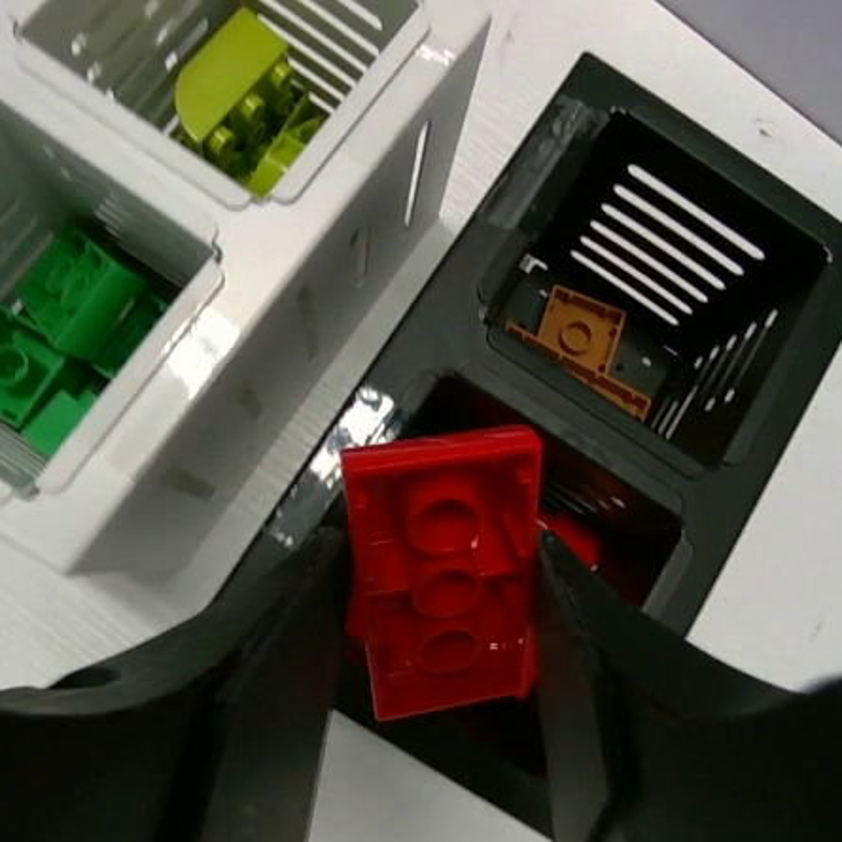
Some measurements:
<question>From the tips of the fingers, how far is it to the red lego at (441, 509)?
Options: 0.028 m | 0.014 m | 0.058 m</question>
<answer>0.014 m</answer>
